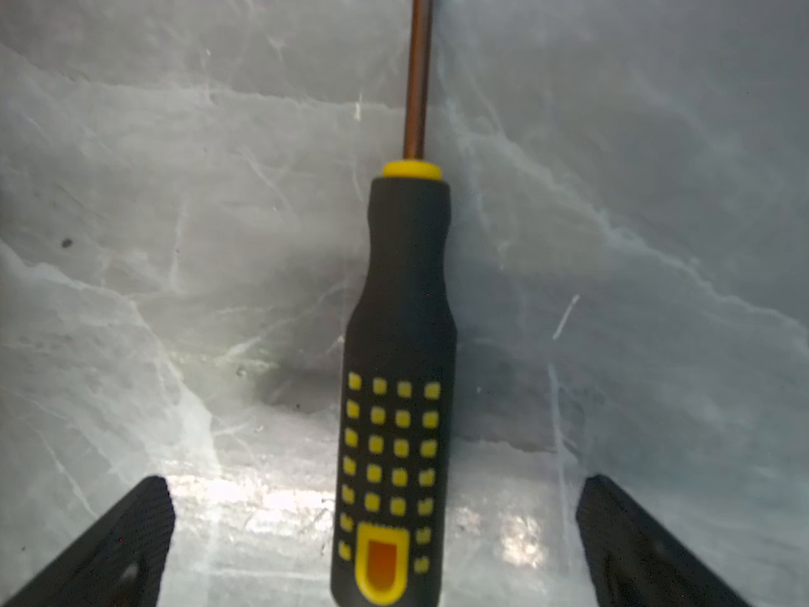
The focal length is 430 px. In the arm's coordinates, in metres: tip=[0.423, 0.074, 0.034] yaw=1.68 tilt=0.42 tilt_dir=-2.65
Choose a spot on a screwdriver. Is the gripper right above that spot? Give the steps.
Screwdriver: at (401, 381)
Going straight down, the gripper lands at: (381, 500)
Offset right in the picture ≈ 0.004 m
Offset up in the picture ≈ 0.026 m
Picture right, in the arm's axes = (cos(yaw), sin(yaw)) = (cos(1.68), sin(1.68)) = (-0.109, 0.994)
Picture up, in the arm's axes = (-sin(yaw), cos(yaw)) = (-0.994, -0.109)
Move = offset right × picture right + offset up × picture up = 0.004 × (-0.109, 0.994) + 0.026 × (-0.994, -0.109) = (-0.026, 0.001) m
Goal = tip + move = (0.423, 0.074) + (-0.026, 0.001) = (0.397, 0.075) m
Distance to move = √((-0.026)² + 0.001²) = 0.026 m
Lined up (within 0.02 m)? 0.026 ≥ 0.02, so no
